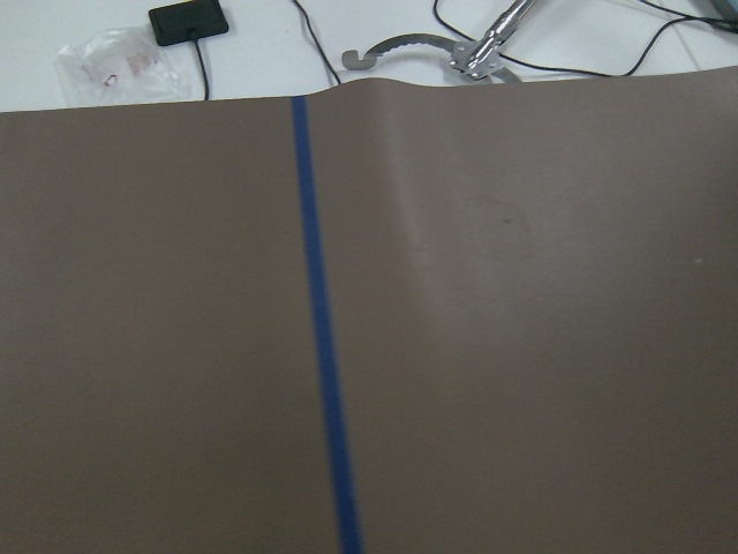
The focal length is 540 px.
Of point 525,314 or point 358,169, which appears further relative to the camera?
point 358,169

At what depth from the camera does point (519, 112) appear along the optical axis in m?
0.373

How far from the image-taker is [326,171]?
34.6 centimetres

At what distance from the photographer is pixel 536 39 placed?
56.9 centimetres

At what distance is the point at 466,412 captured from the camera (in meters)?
0.277

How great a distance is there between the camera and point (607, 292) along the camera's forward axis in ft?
1.019

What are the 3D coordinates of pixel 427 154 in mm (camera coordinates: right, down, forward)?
(38, -83, 354)

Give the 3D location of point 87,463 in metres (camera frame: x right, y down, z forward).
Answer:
(-0.139, 0.091, 0.264)

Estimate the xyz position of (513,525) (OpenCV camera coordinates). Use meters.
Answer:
(0.069, 0.117, 0.254)

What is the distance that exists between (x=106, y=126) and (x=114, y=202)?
6.4 cm

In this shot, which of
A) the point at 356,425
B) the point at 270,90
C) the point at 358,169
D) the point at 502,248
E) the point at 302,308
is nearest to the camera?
the point at 356,425

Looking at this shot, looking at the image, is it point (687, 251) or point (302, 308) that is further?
point (687, 251)

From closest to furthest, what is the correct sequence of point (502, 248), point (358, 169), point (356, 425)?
1. point (356, 425)
2. point (502, 248)
3. point (358, 169)

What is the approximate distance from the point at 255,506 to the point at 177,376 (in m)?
0.079

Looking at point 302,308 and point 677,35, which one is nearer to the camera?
point 302,308

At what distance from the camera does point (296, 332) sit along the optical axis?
29.4 cm

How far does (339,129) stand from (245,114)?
6.5 centimetres

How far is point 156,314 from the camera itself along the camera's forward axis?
299 millimetres

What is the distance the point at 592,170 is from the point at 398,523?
0.249 meters

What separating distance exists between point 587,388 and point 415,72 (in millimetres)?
395

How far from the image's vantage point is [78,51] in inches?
22.48

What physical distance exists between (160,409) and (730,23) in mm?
703

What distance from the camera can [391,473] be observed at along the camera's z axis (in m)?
0.262
